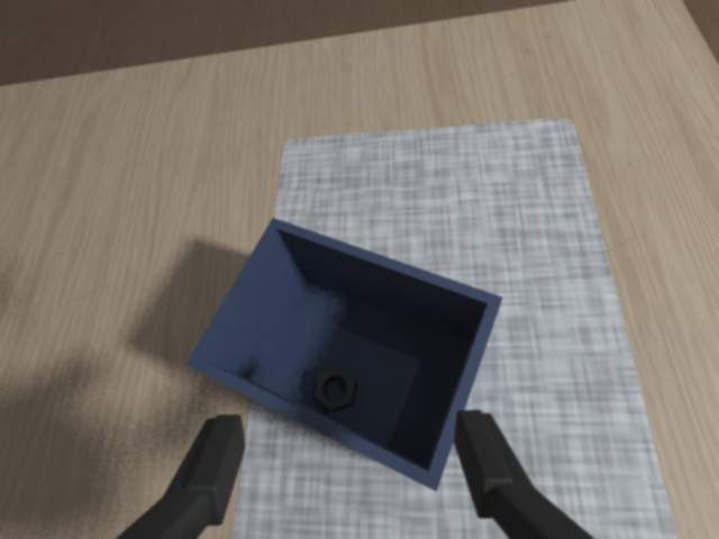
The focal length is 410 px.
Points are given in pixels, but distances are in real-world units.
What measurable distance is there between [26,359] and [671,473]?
14.24 inches

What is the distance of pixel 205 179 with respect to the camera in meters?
0.298

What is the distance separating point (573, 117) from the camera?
0.276 metres

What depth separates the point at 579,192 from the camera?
25.2 centimetres

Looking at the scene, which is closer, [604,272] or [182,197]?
[604,272]

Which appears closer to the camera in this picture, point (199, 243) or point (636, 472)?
point (636, 472)

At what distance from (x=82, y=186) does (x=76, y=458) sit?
0.196m

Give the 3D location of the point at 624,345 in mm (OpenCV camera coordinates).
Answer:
(138, 39, 212)

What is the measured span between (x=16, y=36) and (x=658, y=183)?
97.59 inches

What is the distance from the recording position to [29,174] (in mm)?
325

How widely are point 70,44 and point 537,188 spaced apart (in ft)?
7.068

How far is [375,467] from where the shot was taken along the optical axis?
0.205m

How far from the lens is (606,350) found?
212 mm

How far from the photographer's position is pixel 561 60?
0.298m

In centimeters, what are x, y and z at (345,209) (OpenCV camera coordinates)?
(-0.9, -4.0, 27.0)

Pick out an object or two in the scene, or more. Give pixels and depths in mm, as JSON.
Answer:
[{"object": "bin", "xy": [357, 330], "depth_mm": 232}]

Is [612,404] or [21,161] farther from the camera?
[21,161]

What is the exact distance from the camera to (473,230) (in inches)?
9.88
